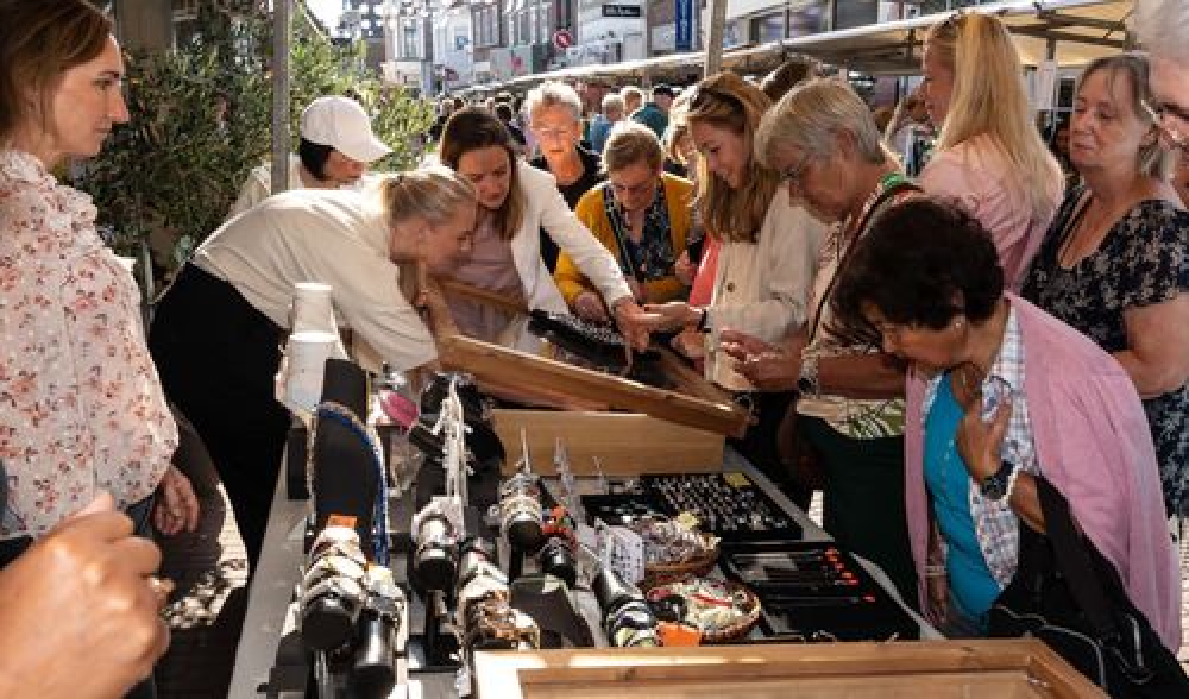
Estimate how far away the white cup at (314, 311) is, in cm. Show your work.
Edge pixels: (314, 282), (314, 331)
Physical span ≈ 9.8 cm
Span in pixels = 331 - 282 = 49 px
Focal length ≈ 1070 px
Distance from the camera = focal length * physical span / span in pixels = 1070 * 9.8 / 49 = 214.0 cm
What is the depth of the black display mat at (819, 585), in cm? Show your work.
Edge pixels: (721, 557), (919, 637)
Physical span ≈ 37.5 cm
Span in pixels = sqrt((919 - 721)^2 + (637 - 557)^2) = 214 px
Distance from the camera = focal length * physical span / span in pixels = 1070 * 37.5 / 214 = 187.5 cm
